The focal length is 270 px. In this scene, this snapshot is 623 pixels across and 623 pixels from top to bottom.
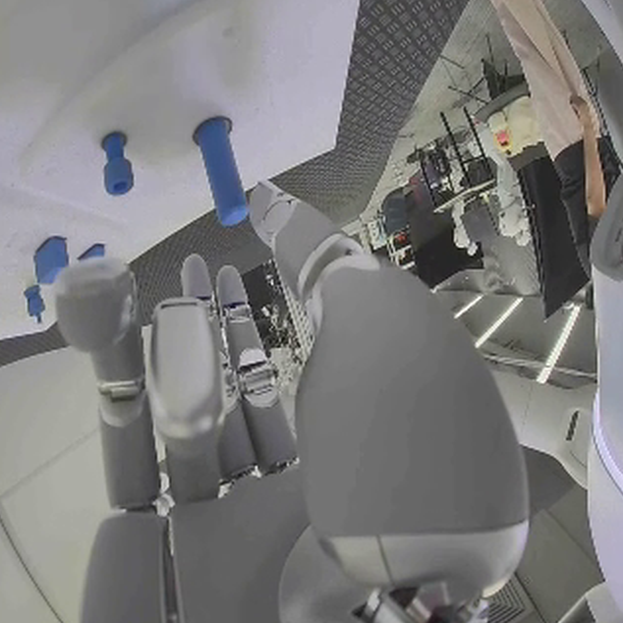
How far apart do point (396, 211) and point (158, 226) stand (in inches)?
80.22

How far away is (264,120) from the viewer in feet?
0.475

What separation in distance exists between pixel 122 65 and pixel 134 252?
0.173 m

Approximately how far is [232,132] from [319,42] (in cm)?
6.5

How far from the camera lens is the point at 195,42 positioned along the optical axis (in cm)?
7.3

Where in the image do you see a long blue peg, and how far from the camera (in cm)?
[223,169], 11.6 cm

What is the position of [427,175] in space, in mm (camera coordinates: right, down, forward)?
(987, -922, 2014)

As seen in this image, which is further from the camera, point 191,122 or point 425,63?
point 425,63

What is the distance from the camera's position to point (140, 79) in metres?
0.071

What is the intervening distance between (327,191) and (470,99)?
6.689 ft

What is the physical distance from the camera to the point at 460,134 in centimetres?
201.5

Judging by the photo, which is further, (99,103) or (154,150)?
(154,150)

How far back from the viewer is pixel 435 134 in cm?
194.1

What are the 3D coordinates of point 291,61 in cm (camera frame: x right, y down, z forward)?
(-0.9, -10.0, 11.0)

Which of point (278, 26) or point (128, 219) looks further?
point (128, 219)

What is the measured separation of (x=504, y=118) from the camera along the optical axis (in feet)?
3.656

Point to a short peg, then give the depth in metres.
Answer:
(118,164), 0.086 metres

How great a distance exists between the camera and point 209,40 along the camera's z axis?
0.250ft

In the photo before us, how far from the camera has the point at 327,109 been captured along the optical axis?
0.537 ft
